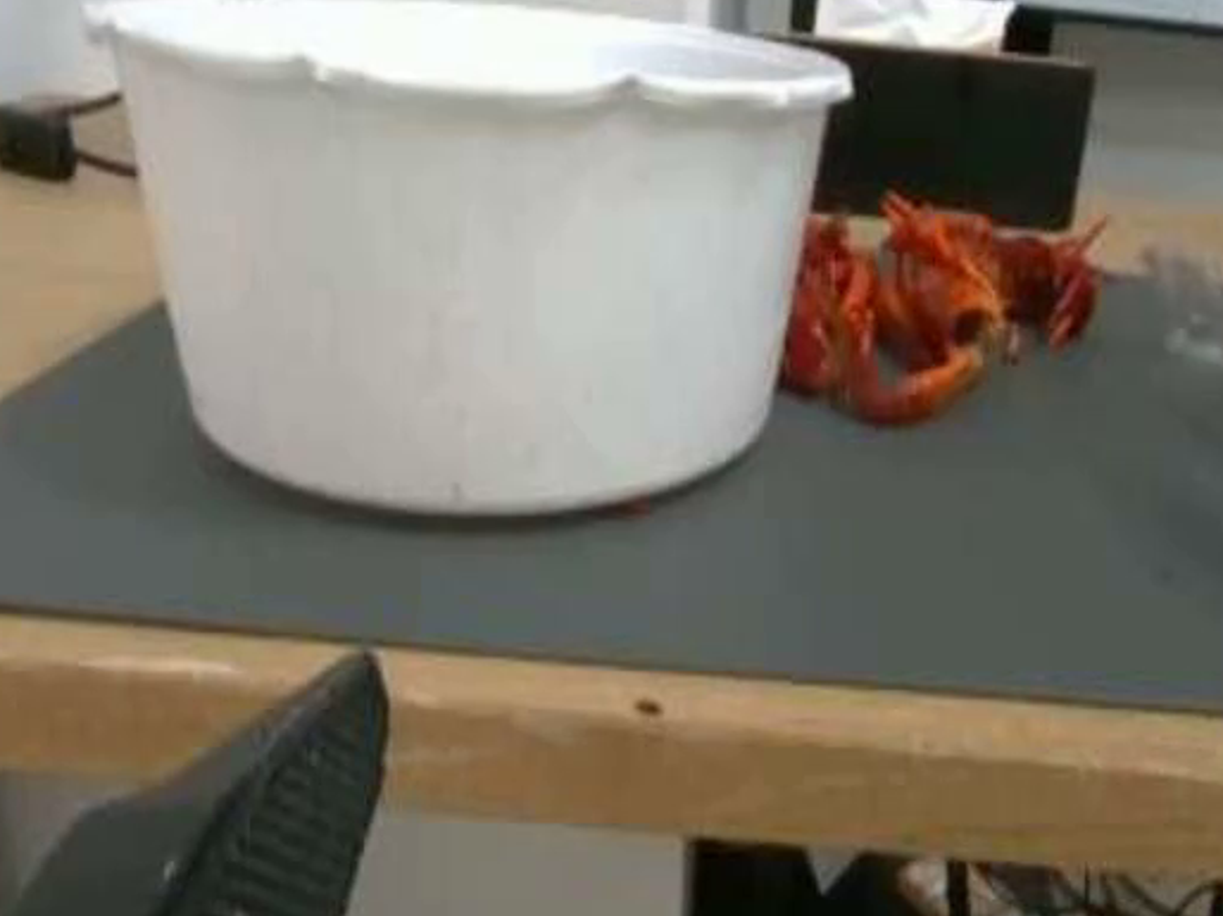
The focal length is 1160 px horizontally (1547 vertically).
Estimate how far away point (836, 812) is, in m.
0.259
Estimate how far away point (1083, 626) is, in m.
0.301
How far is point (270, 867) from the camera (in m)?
0.095
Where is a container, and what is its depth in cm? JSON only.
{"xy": [474, 243], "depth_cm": 28.4}
